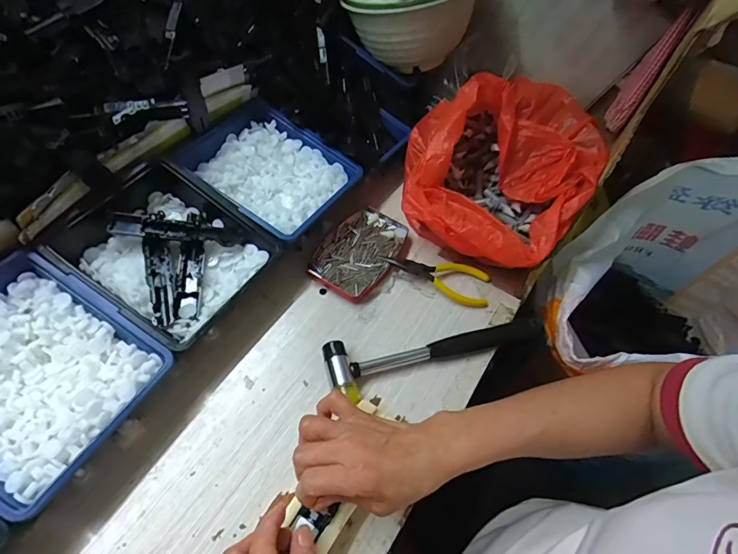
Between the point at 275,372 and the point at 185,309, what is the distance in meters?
0.103

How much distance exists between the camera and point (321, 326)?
44.2 centimetres

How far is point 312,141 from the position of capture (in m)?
0.506

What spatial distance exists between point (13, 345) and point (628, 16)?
64.2cm

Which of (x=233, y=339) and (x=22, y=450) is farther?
(x=233, y=339)

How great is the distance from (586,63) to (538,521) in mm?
526

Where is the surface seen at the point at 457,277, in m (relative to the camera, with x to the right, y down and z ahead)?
(0.100, 0.000, 0.485)

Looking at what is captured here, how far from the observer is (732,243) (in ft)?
2.228

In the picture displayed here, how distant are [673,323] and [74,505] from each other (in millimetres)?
959

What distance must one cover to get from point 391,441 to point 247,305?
0.211 m

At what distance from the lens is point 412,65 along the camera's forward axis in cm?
52.6

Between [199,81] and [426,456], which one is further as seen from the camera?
[199,81]

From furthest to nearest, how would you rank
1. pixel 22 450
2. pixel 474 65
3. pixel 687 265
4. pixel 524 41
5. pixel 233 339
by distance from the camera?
1. pixel 687 265
2. pixel 474 65
3. pixel 524 41
4. pixel 233 339
5. pixel 22 450

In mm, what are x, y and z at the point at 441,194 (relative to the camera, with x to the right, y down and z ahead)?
(80, -90, 467)

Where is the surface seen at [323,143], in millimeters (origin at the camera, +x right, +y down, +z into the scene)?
(-54, -157, 502)

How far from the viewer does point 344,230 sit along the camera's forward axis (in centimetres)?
50.9

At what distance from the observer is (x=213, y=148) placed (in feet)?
1.598

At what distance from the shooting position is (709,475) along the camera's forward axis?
280 mm

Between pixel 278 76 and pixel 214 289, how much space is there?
272mm

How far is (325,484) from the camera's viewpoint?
0.973 ft

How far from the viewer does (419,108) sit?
1.899ft

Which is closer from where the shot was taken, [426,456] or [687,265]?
[426,456]

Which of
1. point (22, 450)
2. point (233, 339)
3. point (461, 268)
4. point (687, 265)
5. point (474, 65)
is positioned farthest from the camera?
point (687, 265)
